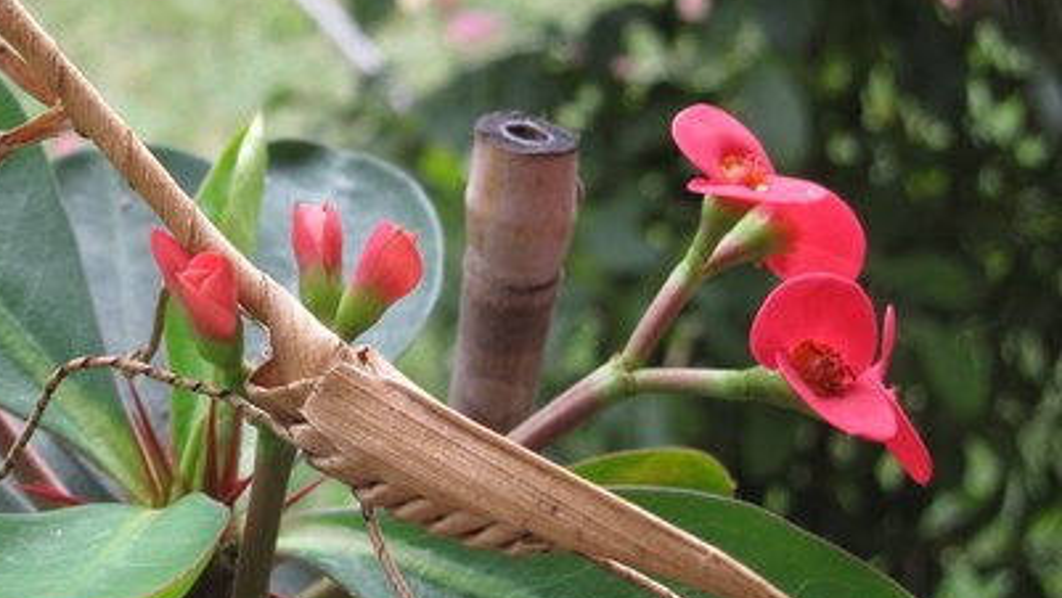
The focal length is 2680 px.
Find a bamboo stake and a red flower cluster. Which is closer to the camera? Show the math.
Bamboo stake: at (512, 263), depth ≈ 47.2 cm
Red flower cluster: at (809, 289), depth ≈ 42.1 cm
Depths: 42.1 < 47.2
Answer: red flower cluster
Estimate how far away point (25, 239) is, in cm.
50.1
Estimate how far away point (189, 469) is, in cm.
47.6
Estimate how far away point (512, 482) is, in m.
0.406
